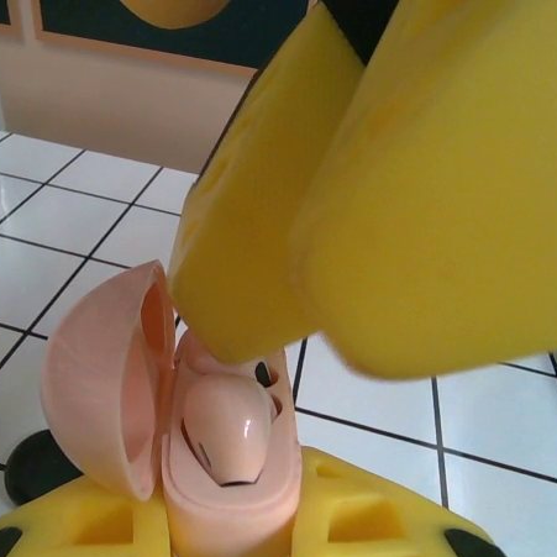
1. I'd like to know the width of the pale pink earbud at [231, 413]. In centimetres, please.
1.2
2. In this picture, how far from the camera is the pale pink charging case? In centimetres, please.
6.1
